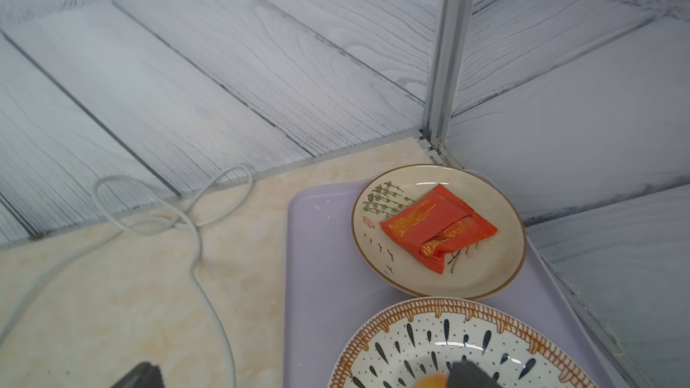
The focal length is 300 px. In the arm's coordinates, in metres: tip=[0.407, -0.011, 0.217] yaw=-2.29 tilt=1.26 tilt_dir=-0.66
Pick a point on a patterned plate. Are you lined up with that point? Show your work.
Patterned plate: at (486, 326)
Where the gripper would land if lowered straight down: below the picture
Offset right in the picture ~ 0.124 m
Offset up in the picture ~ 0.074 m
Picture right, in the arm's axes = (cos(yaw), sin(yaw)) = (cos(-2.29), sin(-2.29)) = (-0.659, -0.752)
Picture up, in the arm's axes = (-sin(yaw), cos(yaw)) = (0.752, -0.659)
Move = offset right * picture right + offset up * picture up = 0.124 * (-0.659, -0.752) + 0.074 * (0.752, -0.659) = (-0.026, -0.142) m
Target = tip + move = (0.407, -0.011) + (-0.026, -0.142) = (0.381, -0.153) m
Distance to move = sqrt((-0.026)**2 + (-0.142)**2) = 0.144 m
Lined up (within 0.02 m)? 0.144 >= 0.02, so no
